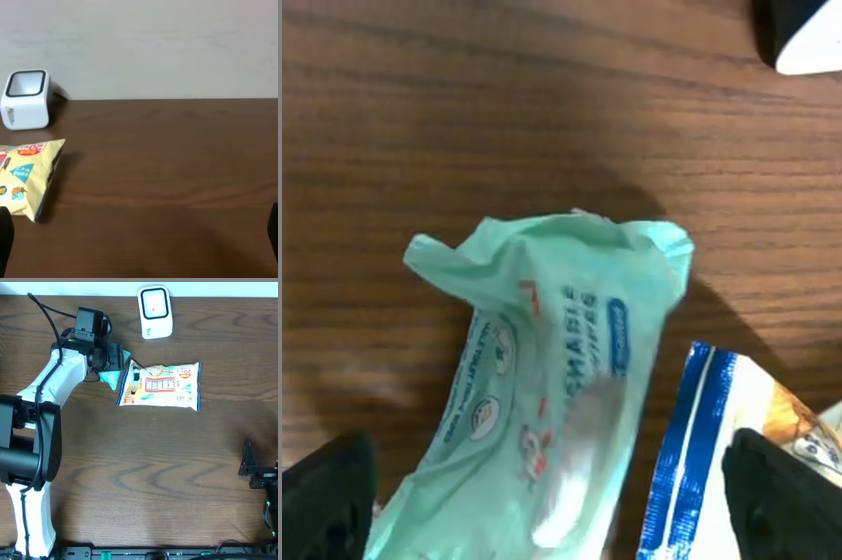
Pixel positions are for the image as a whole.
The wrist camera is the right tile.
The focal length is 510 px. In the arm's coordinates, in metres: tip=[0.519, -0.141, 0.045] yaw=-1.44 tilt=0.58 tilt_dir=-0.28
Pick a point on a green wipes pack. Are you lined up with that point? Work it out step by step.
Green wipes pack: at (542, 373)
Spot straight below the gripper: (539, 458)
Error right in the image: about 0.001 m
Error up in the image: about 0.015 m
Image right, in the arm's axes = (cos(yaw), sin(yaw)) = (cos(-1.44), sin(-1.44)) = (0.130, -0.991)
Image up, in the arm's axes = (-sin(yaw), cos(yaw)) = (0.991, 0.130)
Move = error right * image right + error up * image up = 0.001 * (0.130, -0.991) + 0.015 * (0.991, 0.130) = (0.015, 0.001) m
Target = tip + move = (0.519, -0.141) + (0.015, 0.001) = (0.534, -0.140) m
Length of the move = sqrt(0.015^2 + 0.001^2) = 0.015 m
Lined up (within 0.02 m)? 0.015 < 0.02, so yes
